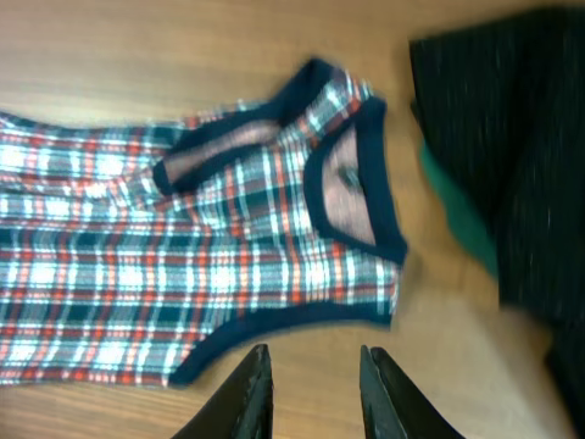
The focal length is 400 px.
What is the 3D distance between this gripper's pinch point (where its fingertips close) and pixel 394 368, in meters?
0.023

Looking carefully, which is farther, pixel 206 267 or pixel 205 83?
pixel 205 83

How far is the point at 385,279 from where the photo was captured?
363 millimetres

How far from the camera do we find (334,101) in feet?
1.302

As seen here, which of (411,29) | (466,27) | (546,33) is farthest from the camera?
(411,29)

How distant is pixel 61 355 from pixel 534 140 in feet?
1.503

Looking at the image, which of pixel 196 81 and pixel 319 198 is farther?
pixel 196 81

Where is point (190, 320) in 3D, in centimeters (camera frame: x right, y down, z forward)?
(-9.5, 9.5, 38.0)

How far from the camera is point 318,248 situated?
0.376 m

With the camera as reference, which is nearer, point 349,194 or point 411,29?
point 349,194

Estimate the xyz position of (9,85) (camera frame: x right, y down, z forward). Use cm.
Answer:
(-31.4, -14.9, 46.2)

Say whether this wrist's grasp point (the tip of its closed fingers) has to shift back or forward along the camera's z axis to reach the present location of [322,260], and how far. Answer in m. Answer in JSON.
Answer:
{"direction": "forward", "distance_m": 0.279}

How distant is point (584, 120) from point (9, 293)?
0.536 meters

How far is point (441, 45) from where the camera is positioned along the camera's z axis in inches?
14.92

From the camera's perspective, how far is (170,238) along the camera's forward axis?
1.316 ft

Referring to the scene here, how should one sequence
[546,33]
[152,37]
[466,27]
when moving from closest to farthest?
[546,33], [466,27], [152,37]

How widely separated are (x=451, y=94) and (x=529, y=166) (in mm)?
110

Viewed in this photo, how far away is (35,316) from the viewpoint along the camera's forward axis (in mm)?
397

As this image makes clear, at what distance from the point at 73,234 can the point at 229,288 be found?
17.0 centimetres

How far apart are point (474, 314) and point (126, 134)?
39.2cm

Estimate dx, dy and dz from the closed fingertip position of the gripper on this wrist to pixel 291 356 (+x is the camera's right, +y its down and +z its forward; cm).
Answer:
(-0.8, 9.2, 27.1)

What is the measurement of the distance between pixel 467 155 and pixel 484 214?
56 millimetres

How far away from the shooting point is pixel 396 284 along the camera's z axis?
0.364 metres

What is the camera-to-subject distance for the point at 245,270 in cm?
38.4

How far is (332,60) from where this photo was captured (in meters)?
0.425

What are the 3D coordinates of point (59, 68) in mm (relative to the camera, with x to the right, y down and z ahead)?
(-260, -168, 460)

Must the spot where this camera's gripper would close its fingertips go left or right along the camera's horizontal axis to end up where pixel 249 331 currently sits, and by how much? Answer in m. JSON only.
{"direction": "left", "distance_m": 0.047}
